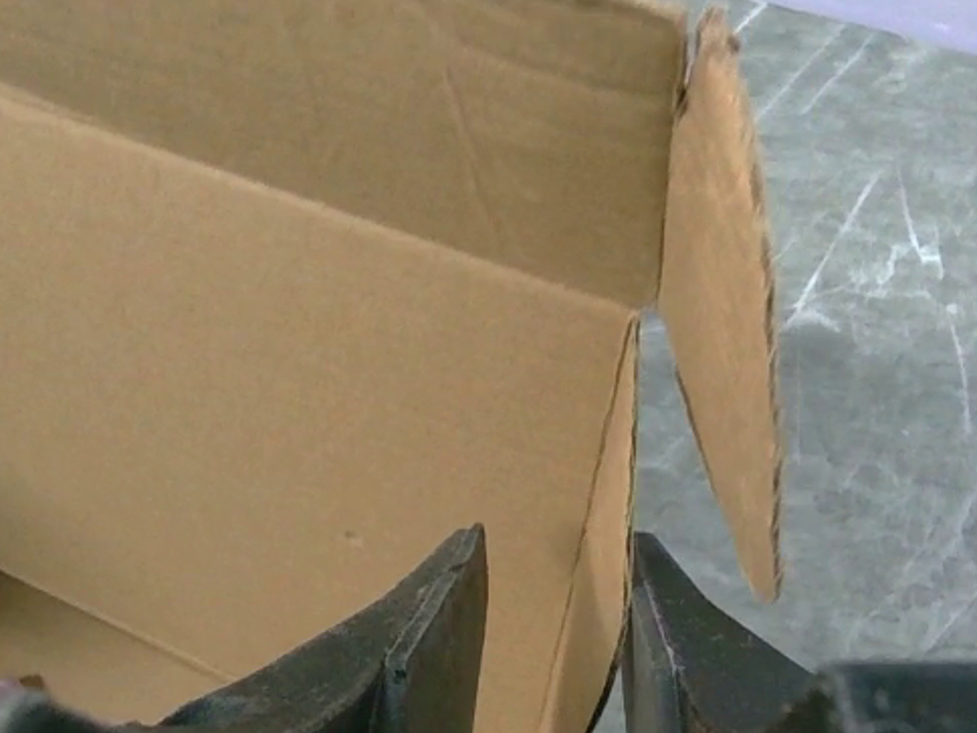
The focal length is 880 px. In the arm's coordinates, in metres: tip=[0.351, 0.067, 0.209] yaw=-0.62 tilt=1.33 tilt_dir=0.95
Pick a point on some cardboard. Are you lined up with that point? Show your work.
Cardboard: at (204, 241)
Where the gripper would land if lowered straight down: (584, 727)
Gap right in the image ≈ -0.070 m
Gap up in the image ≈ 0.064 m
Image right, in the arm's axes = (cos(yaw), sin(yaw)) = (cos(-0.62), sin(-0.62)) = (0.814, -0.581)
Image up, in the arm's axes = (-sin(yaw), cos(yaw)) = (0.581, 0.814)
Move = gap right × image right + gap up × image up = -0.070 × (0.814, -0.581) + 0.064 × (0.581, 0.814) = (-0.020, 0.093) m
Target = tip + move = (0.351, 0.067) + (-0.020, 0.093) = (0.331, 0.160) m
Distance to move = √((-0.020)² + 0.093²) = 0.095 m
Lined up (within 0.02 m)? 0.095 ≥ 0.02, so no
